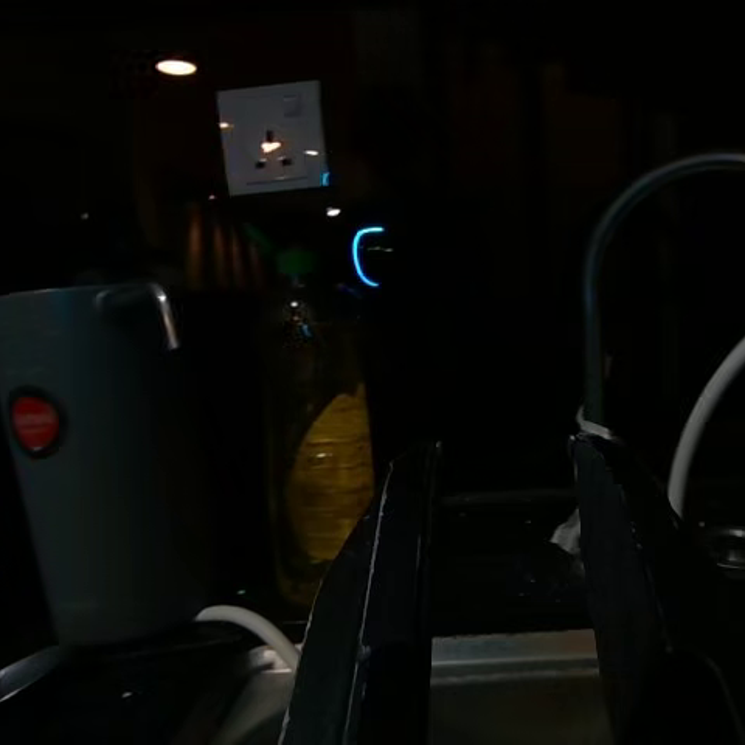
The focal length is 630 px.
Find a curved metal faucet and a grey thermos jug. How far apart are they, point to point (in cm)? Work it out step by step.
Curved metal faucet: pixel (720, 162), depth ~ 37.4 cm
Grey thermos jug: pixel (81, 357), depth ~ 38.1 cm
Difference across the image ~ 40.7 cm
Depth difference = 38.1 - 37.4 = 0.7 cm
Straight-line distance = sqrt(difference across the image**2 + depth difference**2) = sqrt(40.7**2 + 0.7**2) = 40.7 cm
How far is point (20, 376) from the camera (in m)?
0.384
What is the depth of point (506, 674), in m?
0.405
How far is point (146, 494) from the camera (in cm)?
40.4
